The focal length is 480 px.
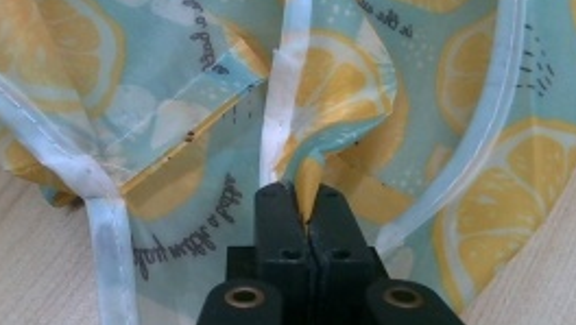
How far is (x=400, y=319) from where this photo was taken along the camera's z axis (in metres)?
0.067

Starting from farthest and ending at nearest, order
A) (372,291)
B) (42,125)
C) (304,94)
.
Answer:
(304,94), (42,125), (372,291)

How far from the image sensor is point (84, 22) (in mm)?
132

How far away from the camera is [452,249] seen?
0.112 metres

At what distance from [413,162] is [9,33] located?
0.329ft

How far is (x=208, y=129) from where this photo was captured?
0.124m

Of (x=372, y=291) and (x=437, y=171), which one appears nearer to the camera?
(x=372, y=291)

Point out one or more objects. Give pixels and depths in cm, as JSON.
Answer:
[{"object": "bag", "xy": [199, 73], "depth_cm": 12.4}]

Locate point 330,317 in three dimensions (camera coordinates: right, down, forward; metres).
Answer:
(0.007, 0.026, 0.079)

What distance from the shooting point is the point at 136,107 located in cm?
12.9

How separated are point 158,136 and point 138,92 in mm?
15

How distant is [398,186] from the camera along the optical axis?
12.6cm

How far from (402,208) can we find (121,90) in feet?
0.270

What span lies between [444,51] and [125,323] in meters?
0.112

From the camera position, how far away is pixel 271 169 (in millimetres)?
112

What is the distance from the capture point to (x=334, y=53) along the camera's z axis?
0.399ft

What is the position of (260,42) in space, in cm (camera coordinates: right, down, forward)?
(-0.8, -3.4, 13.6)

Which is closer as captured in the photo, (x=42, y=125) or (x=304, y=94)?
(x=42, y=125)
